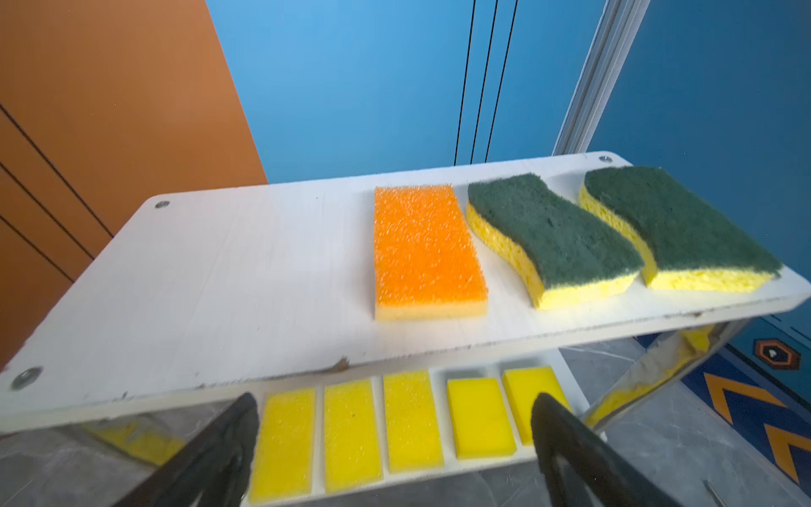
If the picture were reflected across its vertical centre line, is the orange-topped rectangular foam sponge located at (429,279) then to the right or left of the green-topped sponge located at (575,263)? Right
Pulling the green-topped sponge located at (575,263) to centre it in the picture: is the trailing edge its left or right side? Right
